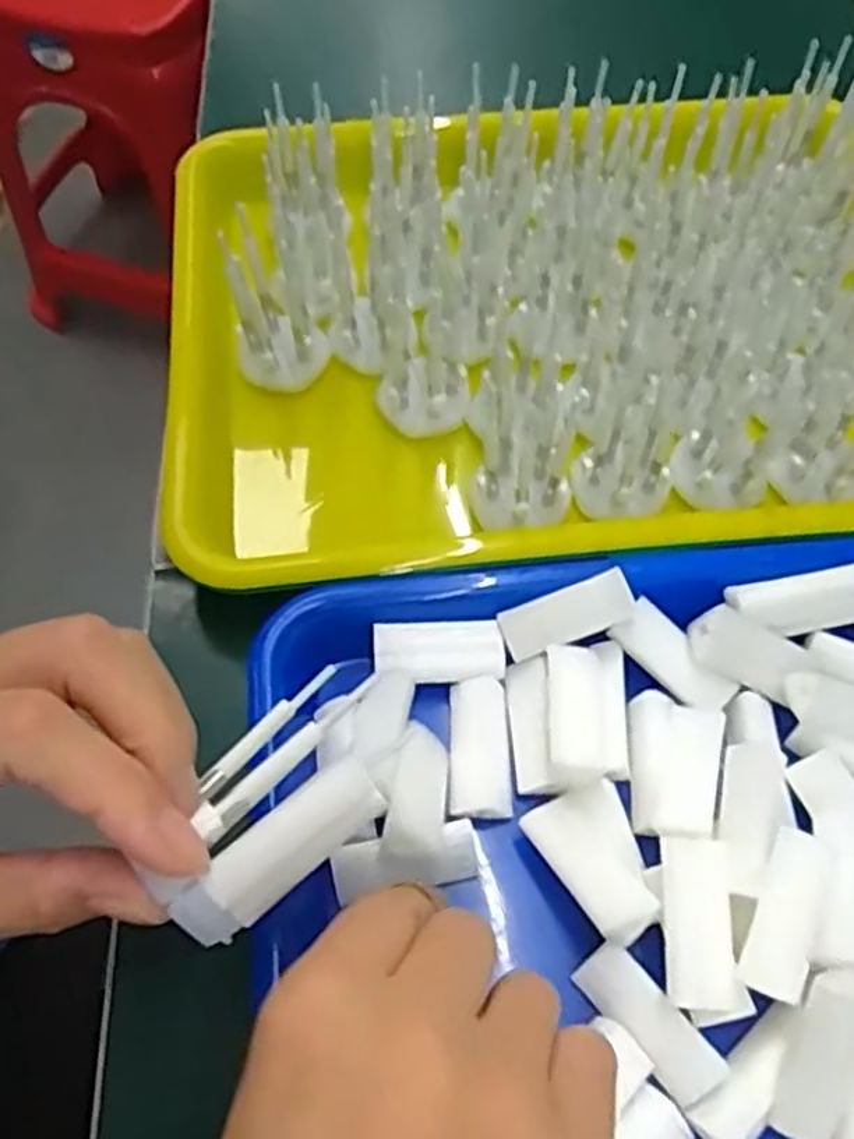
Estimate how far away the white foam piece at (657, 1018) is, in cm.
26.1
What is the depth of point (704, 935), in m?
0.26
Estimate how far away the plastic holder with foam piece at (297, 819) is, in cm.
22.5
